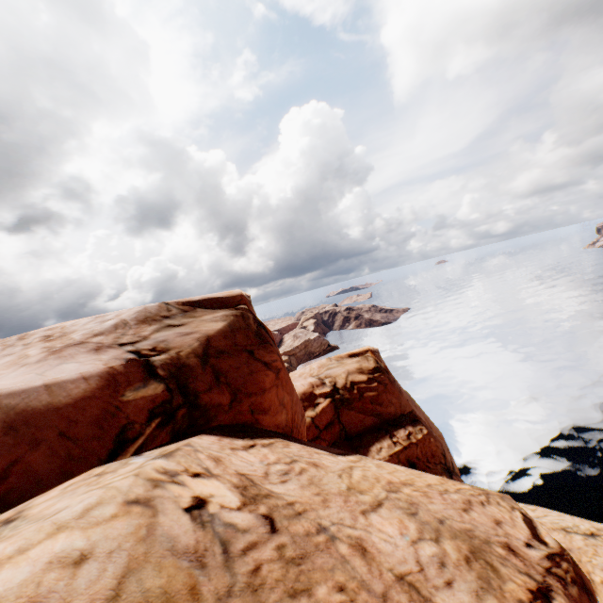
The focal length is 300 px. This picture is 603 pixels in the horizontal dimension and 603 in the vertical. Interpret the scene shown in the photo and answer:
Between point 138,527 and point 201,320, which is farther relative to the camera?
point 201,320

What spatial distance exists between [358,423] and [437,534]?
723 inches

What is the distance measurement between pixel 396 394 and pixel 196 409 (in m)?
21.3

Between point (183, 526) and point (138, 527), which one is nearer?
point (138, 527)

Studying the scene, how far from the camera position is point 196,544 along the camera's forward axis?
367 cm

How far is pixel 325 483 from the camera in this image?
595 cm

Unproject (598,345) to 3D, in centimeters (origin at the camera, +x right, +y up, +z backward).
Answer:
(5755, -848, -5838)

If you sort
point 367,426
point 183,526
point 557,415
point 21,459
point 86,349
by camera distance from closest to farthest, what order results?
point 183,526
point 21,459
point 86,349
point 367,426
point 557,415

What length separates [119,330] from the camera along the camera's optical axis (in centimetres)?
905

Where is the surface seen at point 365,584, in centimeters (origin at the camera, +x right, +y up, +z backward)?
(83, -372, -396)

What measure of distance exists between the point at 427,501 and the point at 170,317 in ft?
29.0

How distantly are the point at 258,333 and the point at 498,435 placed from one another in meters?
45.0

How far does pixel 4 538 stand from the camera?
3.25 m

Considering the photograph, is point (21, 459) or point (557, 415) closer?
point (21, 459)

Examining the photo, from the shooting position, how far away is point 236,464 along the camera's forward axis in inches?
231

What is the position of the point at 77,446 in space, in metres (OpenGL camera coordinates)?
(-4.00, -2.59, -5.39)

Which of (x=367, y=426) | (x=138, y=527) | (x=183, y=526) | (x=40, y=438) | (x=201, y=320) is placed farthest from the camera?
(x=367, y=426)

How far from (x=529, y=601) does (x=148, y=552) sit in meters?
5.44

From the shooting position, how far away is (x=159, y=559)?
3.32m

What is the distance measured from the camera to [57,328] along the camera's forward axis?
9.33 meters

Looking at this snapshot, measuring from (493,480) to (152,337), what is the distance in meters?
41.3

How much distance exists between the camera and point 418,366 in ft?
237

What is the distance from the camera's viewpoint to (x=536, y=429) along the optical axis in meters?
40.5
